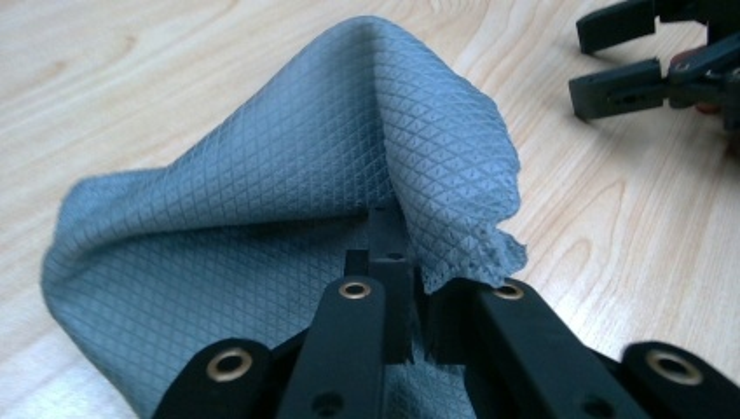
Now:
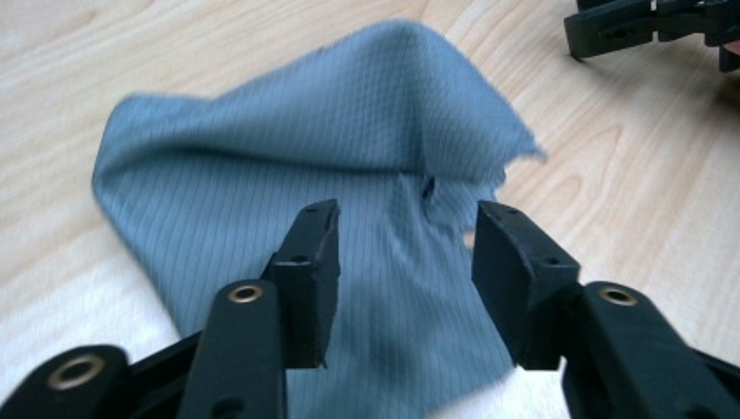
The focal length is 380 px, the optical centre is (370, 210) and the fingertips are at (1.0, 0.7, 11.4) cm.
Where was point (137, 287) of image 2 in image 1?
[108, 404]
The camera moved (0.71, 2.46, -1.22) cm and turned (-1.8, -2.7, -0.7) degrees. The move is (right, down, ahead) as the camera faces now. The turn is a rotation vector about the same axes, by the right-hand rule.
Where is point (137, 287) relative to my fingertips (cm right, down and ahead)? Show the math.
Match in image 1: (108, 404)
Lens distortion: small
With the camera's turn undone = (108, 404) rotated by (1.8, 2.7, 0.7) degrees = (135, 381)
Parallax in y = 381 − 287 = 94 px
Pixels from centre = 381 − 210 = 171 px
Depth = (focal length × move down − pixels from centre × move ahead) ÷ parallax = (380 × 2.46 − 171 × (-1.22)) ÷ 94 = (934.8 − (-208.62)) ÷ 94 = 1143.42 ÷ 94 = 12.2 cm
Right of the camera = (x − centre x) × depth ÷ focal length = (137 − 370) × 12.2 ÷ 380 = -7.5 cm
Down from the camera = (y − centre y) × depth ÷ focal length = (287 − 210) × 12.2 ÷ 380 = 2.5 cm
From the fingertips = (right, down, depth) − fingertips = (-7.5, 2.5, 12.2) − (1.0, 0.7, 11.4) = (-8.5, 1.8, 0.8) cm
Between the fingers? no
